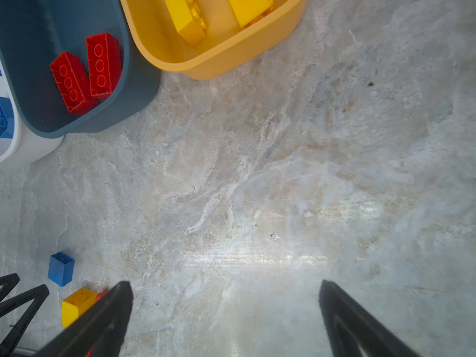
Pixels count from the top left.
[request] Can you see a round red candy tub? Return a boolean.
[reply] false
[request] Where in the image do you see a yellow tub, and how far from the camera (in cm)? (Use "skip" if it's out of view.)
[reply] column 218, row 59, 17.2 centimeters
